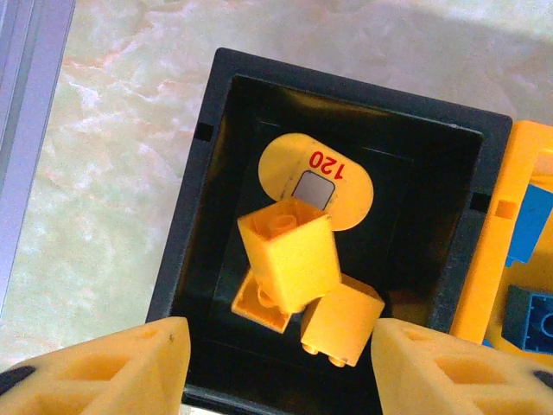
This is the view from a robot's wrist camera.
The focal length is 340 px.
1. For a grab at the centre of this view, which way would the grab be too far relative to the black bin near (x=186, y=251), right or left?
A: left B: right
B: right
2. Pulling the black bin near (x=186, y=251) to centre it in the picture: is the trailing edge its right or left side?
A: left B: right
A: left
